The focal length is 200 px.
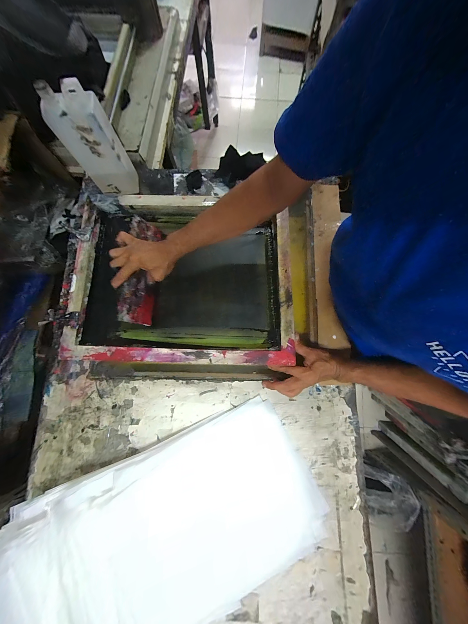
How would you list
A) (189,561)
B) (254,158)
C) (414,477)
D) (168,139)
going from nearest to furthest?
(189,561) < (254,158) < (168,139) < (414,477)

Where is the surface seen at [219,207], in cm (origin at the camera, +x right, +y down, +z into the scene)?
(-2.8, -19.8, 38.5)

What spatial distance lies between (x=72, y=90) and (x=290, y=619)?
1.04 m

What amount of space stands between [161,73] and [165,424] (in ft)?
3.47

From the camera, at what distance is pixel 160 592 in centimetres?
35.8

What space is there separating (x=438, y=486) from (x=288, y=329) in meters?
0.96

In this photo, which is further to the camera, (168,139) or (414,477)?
(414,477)

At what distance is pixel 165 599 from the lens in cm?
35.7

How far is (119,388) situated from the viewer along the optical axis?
46.3 cm

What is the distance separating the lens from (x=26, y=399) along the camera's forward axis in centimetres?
60.0

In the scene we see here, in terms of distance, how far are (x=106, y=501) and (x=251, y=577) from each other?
313 mm

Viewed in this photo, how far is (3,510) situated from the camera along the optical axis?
385 mm

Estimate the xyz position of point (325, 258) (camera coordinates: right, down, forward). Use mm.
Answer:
(234, -136, 518)

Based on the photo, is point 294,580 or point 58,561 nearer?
point 58,561

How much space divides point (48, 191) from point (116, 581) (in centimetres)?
92.4

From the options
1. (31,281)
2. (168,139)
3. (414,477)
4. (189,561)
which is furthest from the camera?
(414,477)

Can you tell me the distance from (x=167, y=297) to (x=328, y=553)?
634 mm

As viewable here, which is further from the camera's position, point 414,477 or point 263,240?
point 414,477

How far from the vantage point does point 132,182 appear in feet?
1.74

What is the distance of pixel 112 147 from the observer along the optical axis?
0.43 m

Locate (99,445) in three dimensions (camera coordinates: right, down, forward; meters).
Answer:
(-0.291, 0.289, 0.440)

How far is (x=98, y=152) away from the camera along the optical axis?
0.43 metres

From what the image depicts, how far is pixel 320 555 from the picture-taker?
0.40 meters
